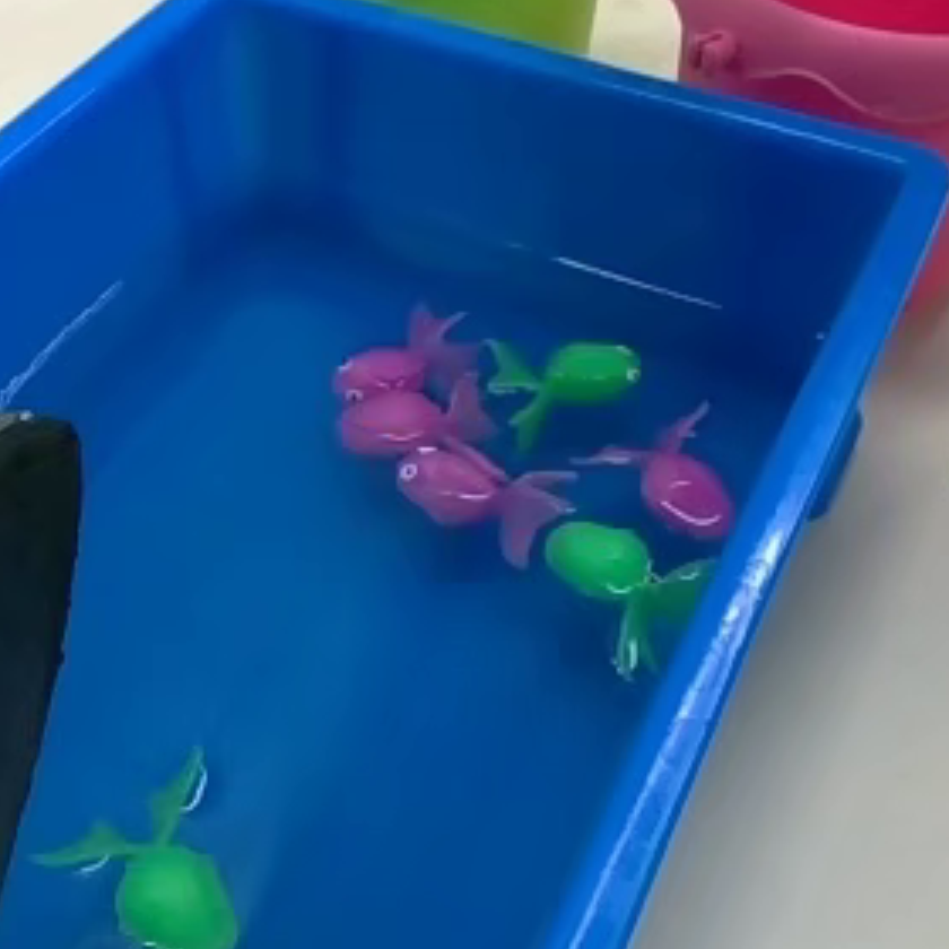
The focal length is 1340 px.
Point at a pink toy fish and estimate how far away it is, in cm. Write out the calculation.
Pixel: (455, 479)
Opposite edges: (417, 449), (546, 522)
Size in pixels = √((546 − 417)² + (522 − 449)²) = 148 px
True size ≈ 3.5 cm
Depth = focal length × true size ÷ size in pixels = 1340 × 3.5 ÷ 148 = 31.7 cm
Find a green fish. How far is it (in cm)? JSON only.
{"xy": [591, 374], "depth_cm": 32.4}
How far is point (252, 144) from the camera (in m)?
0.35
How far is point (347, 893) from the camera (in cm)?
24.2
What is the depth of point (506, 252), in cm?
34.2
